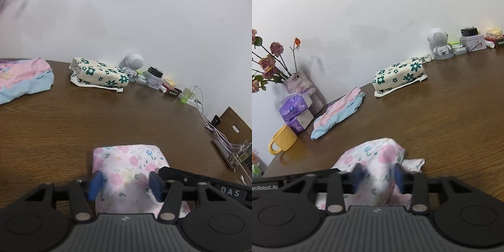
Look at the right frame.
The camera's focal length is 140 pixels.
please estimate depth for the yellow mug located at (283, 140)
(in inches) 19.6
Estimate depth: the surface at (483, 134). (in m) 0.168
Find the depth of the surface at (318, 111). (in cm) 69.3
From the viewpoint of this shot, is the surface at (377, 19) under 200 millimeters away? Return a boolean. false
